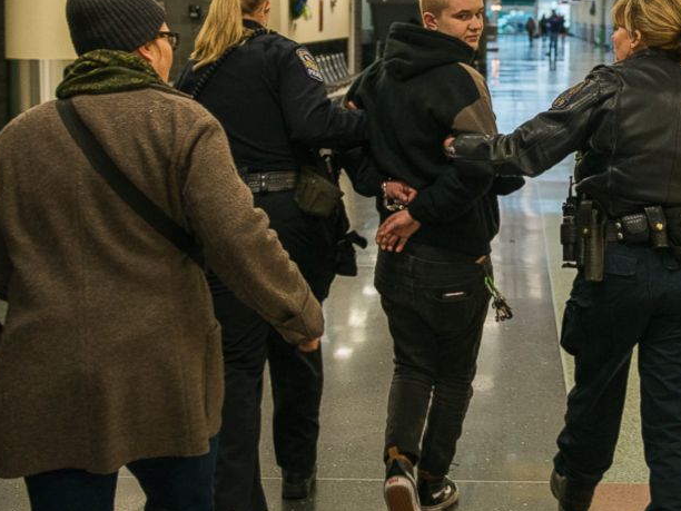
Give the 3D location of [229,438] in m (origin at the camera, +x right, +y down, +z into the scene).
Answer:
(-0.32, 0.52, 3.93)

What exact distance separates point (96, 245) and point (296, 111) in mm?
1377

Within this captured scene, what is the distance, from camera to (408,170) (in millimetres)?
4019

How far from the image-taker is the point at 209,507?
2.93 metres

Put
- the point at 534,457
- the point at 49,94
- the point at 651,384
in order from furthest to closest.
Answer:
the point at 49,94
the point at 534,457
the point at 651,384

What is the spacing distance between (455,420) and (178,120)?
186cm

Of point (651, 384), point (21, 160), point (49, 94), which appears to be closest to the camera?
point (21, 160)

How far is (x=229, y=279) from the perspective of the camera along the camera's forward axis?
2752mm

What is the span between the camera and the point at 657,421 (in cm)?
374

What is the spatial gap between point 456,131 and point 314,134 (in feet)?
1.33

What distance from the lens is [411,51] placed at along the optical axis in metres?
3.95

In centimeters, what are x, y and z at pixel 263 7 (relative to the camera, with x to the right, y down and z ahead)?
(-23, -74, 408)

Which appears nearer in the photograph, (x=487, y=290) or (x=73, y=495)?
(x=73, y=495)

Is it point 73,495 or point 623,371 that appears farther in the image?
point 623,371

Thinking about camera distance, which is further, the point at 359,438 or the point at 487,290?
the point at 359,438

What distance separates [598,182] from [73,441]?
5.53 ft

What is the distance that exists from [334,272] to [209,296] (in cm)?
139

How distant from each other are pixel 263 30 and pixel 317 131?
1.22 feet

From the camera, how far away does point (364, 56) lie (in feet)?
118

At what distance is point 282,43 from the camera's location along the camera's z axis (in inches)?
158

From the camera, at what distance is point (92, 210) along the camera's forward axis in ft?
8.67

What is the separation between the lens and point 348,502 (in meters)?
4.52

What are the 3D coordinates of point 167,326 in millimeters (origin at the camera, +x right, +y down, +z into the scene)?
(-340, 140, 2709)
